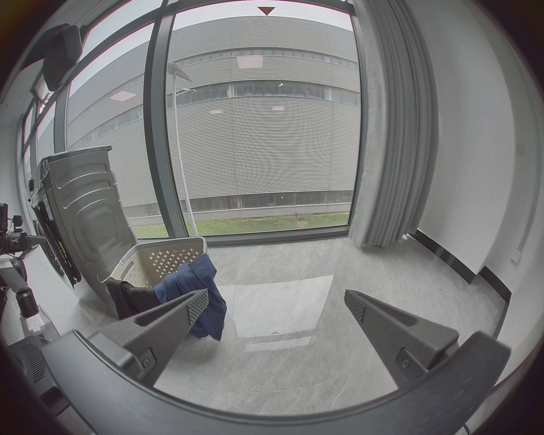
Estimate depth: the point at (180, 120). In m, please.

Estimated at 0.783 metres.

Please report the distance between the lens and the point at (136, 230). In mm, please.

The camera is 1040 millimetres from the point at (136, 230).

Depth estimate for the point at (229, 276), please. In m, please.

Looks like 0.835 metres.

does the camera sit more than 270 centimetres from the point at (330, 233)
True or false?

false

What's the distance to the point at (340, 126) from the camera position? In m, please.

Roughly 0.915 metres.

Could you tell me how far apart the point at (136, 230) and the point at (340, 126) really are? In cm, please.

They're about 190.0 centimetres apart.

